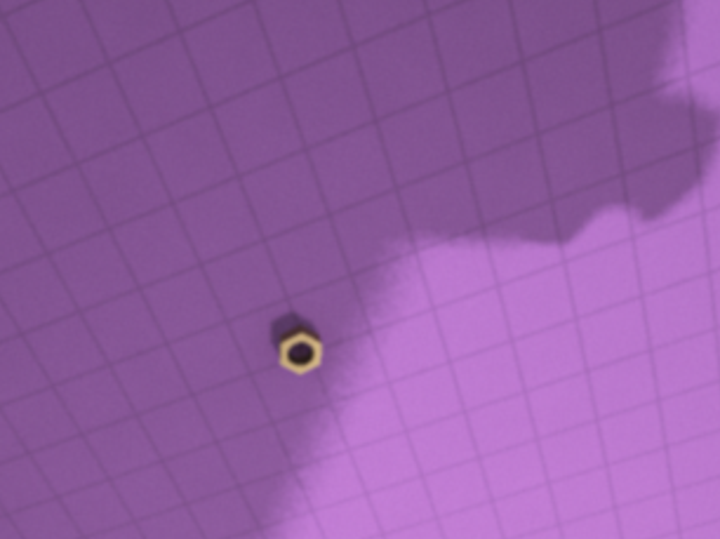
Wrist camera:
> For my depth test, please say which of the spot at 462,71 and the spot at 652,460 is the farther object.
The spot at 652,460.
> What's the camera depth reading for the nut @ 307,358? Give it in inches. Round it.
8 in.
> How far is the spot at 652,460 away from the nut @ 307,358? Give it in inches. Round it.
4 in.
> Estimate, in the real 3D scene, the distance from the spot at 347,511 to the spot at 537,43. Give it in inches. Round it.
5 in.
> How much is the distance from the spot at 370,516 to the spot at 401,373? Give it in inches. Round it.
2 in.
